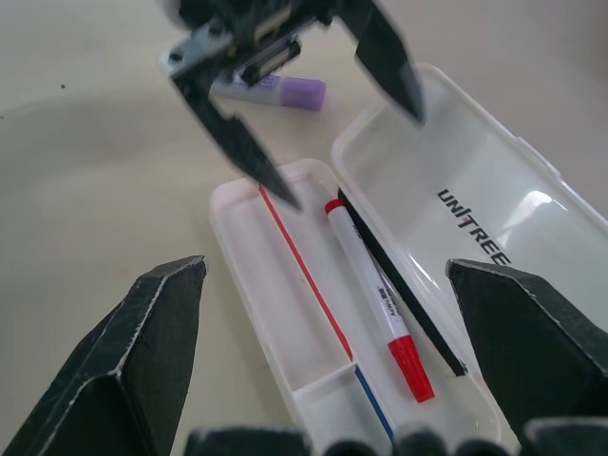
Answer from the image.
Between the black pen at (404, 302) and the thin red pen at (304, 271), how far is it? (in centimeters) 6.1 cm
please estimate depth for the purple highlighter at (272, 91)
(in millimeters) 314 mm
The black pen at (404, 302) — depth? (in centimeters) 21.7 cm
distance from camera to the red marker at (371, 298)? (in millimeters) 214 mm
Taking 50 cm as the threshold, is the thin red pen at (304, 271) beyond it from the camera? no
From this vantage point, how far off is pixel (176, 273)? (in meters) 0.081 m
